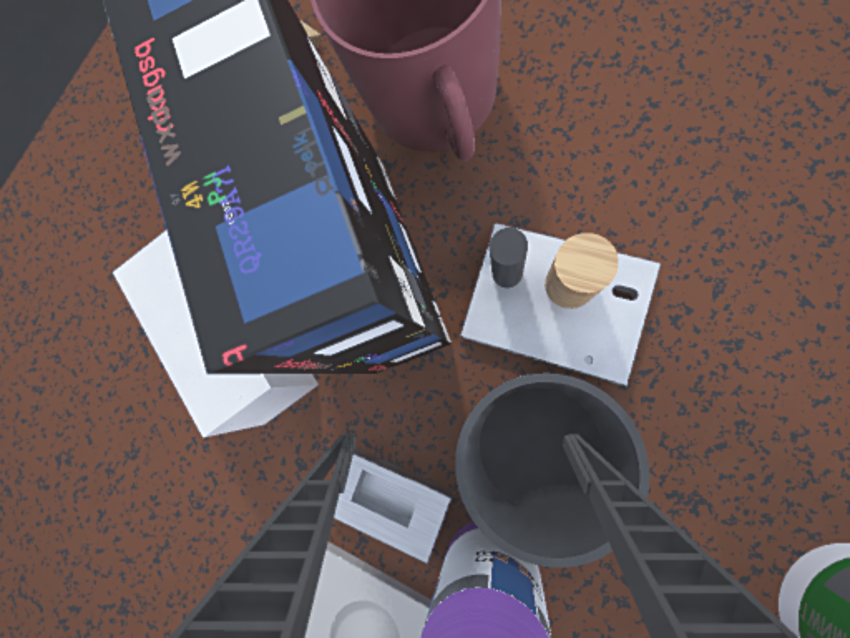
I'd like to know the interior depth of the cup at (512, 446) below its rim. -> About 5.1 centimeters
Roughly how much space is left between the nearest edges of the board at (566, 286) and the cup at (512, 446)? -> About 0.9 centimeters
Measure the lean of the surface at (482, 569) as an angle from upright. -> About 0°
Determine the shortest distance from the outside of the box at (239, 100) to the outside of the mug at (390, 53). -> About 1.2 centimeters
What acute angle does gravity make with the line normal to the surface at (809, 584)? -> About 89°
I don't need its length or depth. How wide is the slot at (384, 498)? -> About 1.9 centimeters
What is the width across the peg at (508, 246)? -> About 1.7 centimeters
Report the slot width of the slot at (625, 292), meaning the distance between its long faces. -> About 0.7 centimeters
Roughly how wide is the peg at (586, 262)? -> About 2.7 centimeters
